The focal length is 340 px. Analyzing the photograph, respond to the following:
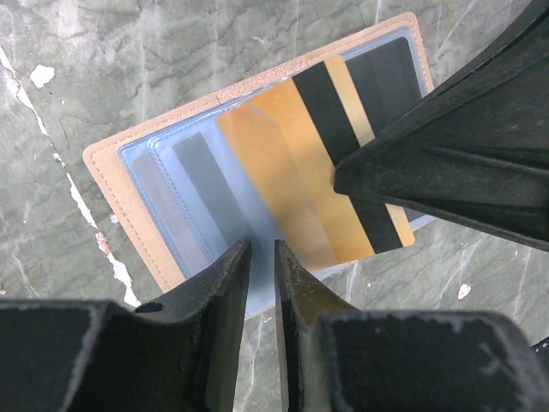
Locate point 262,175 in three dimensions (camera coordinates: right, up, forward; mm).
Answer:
(-5, 14, 147)

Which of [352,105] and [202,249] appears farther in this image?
[202,249]

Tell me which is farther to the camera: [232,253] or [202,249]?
[202,249]

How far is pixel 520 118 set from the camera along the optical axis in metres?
0.099

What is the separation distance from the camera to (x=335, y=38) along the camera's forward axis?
0.151 m

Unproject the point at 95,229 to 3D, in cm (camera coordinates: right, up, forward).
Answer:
(-7.6, -0.9, 14.2)

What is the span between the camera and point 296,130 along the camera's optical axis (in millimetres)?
134

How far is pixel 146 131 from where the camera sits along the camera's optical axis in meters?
0.137

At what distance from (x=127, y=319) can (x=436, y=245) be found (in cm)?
18.9

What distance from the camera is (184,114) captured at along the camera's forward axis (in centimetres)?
14.0

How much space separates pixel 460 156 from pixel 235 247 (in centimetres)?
8.8

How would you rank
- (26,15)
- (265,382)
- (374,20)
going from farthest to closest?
(265,382) > (374,20) > (26,15)

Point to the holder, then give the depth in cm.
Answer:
(184, 184), 14.7 cm

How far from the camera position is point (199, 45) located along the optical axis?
137 mm

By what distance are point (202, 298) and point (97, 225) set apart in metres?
0.082

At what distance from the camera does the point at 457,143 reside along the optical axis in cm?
10.9

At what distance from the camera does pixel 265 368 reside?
7.11 inches

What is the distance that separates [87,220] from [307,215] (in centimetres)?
9.3

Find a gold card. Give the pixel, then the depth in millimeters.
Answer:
[292, 163], 140 millimeters
